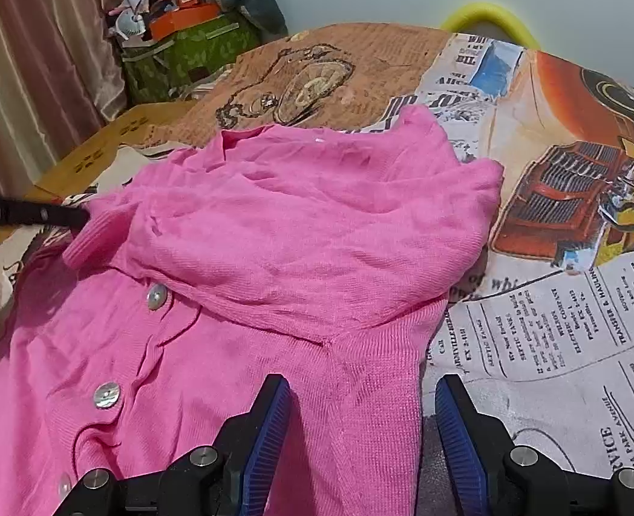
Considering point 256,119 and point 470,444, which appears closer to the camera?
point 470,444

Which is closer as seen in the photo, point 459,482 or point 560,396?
point 459,482

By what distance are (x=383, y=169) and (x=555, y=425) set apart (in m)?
0.17

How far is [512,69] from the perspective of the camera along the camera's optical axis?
41.4 centimetres

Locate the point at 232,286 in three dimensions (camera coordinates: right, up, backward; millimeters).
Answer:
(-37, -12, -159)

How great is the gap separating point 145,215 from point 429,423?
191mm

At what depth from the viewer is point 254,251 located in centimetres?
16.5

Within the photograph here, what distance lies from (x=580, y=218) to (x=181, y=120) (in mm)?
567

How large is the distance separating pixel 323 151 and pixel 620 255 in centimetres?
20.0

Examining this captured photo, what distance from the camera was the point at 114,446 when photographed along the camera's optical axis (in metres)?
0.12

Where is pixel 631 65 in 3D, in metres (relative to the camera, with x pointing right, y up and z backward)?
(0.960, 0.664, -0.753)

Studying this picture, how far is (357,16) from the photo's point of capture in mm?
1243

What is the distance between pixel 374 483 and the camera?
0.10 meters

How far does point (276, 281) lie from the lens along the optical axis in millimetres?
152

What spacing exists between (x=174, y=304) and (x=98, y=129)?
1.74m

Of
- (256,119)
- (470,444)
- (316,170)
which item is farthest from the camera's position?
(256,119)

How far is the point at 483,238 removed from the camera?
15.1cm

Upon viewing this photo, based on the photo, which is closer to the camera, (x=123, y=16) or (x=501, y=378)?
(x=501, y=378)

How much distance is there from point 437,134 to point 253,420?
0.20m

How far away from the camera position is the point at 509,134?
218 millimetres

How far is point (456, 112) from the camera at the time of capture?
0.847 feet

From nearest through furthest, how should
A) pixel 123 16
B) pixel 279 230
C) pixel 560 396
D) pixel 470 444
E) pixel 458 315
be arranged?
pixel 470 444 < pixel 560 396 < pixel 458 315 < pixel 279 230 < pixel 123 16

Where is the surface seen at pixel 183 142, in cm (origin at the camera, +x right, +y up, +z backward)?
(-19.7, 17.1, -50.4)
